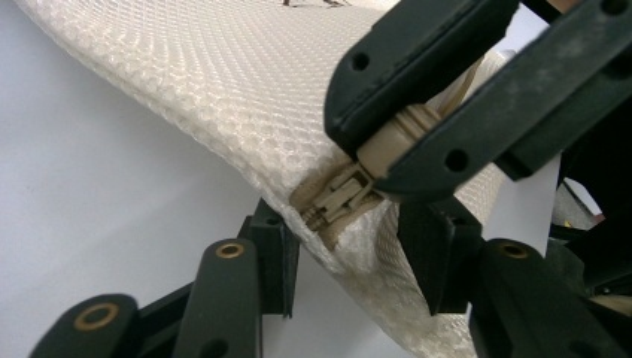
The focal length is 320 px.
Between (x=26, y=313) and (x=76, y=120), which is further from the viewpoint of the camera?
(x=76, y=120)

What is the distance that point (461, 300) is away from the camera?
0.220 ft

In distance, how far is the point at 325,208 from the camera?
0.244 feet

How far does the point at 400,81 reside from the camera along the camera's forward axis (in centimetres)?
5.2

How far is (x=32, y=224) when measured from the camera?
9.6cm

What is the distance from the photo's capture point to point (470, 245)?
6.4cm

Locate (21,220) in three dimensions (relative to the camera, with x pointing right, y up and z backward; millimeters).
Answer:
(-87, -12, -95)

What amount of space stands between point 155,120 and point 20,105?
43mm

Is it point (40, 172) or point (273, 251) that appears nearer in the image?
point (273, 251)

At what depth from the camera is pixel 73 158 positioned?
0.11 meters

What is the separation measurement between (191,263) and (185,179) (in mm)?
32

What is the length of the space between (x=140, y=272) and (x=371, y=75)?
0.302 feet

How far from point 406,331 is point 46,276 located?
10.0 cm

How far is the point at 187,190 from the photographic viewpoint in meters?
0.12

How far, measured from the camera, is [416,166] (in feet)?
0.16

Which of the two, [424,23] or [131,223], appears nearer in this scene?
[424,23]

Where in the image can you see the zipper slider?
[339,197]

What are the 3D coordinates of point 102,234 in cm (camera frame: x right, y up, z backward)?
(-6.7, -1.8, -10.1)
